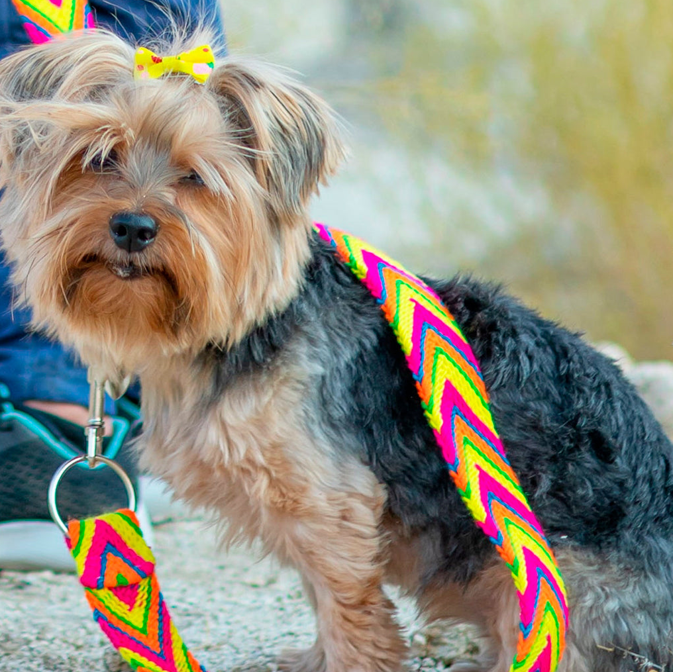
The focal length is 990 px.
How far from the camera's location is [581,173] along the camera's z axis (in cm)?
779

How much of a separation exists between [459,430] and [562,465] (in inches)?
12.6

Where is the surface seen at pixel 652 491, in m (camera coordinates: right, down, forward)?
(0.84, 0.42, 2.62)

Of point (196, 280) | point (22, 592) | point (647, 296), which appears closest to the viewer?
point (196, 280)

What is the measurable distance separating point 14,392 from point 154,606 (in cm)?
143

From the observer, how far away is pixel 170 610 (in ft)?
11.6

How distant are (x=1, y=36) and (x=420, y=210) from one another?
5.30 m

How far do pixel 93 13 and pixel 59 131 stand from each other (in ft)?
3.57

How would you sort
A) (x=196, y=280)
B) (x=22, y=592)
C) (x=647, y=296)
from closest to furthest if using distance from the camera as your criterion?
1. (x=196, y=280)
2. (x=22, y=592)
3. (x=647, y=296)

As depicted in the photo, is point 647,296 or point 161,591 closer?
point 161,591

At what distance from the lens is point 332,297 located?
9.25 feet

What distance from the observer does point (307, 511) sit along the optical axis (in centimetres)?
263

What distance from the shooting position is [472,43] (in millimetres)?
8191

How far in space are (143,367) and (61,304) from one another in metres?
0.30

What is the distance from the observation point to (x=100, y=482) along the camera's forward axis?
3.75m

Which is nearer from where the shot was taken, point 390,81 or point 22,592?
point 22,592

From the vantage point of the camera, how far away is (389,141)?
8.94 meters

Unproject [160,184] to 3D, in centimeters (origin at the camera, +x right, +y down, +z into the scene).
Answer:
(-45, -39, 252)

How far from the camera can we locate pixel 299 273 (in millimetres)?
2753

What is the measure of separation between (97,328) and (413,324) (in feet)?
2.83

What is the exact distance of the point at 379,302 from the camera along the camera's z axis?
9.20 feet

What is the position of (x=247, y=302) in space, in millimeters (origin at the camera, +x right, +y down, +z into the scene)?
(-237, -88, 2629)
